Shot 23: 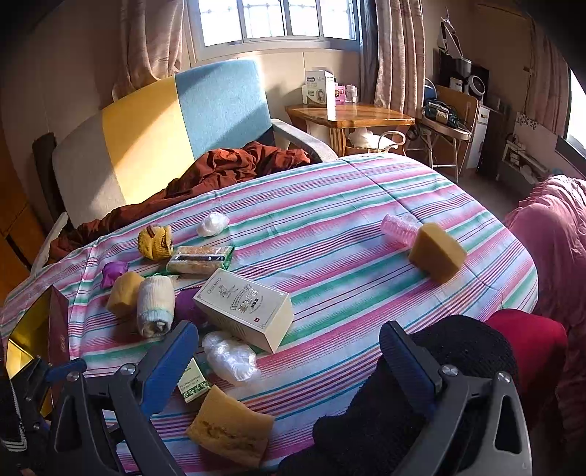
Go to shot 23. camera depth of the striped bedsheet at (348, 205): 40cm
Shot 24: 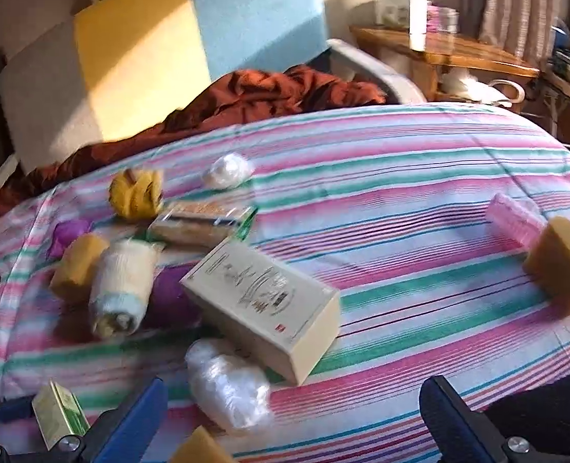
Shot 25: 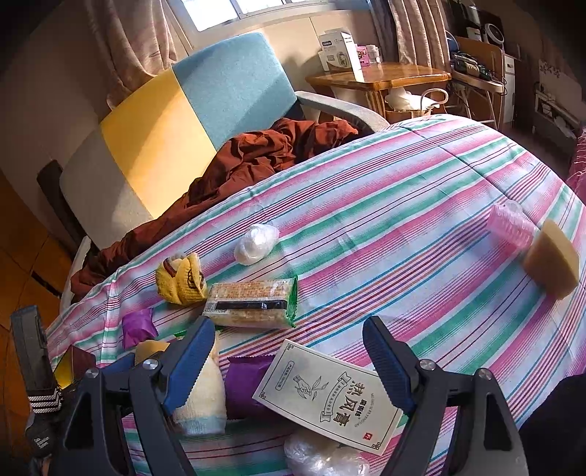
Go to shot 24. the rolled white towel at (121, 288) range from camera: 19cm
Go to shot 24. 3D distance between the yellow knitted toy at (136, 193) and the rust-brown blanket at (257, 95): 39cm
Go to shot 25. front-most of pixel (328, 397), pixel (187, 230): pixel (328, 397)
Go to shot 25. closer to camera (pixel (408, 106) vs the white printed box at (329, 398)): the white printed box at (329, 398)
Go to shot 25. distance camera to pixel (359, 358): 17cm
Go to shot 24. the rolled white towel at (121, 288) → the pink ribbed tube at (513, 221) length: 34cm
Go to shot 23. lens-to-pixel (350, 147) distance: 95cm
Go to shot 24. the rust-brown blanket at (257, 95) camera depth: 61cm
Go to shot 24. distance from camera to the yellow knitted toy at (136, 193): 32cm
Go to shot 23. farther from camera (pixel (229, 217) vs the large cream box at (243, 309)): pixel (229, 217)
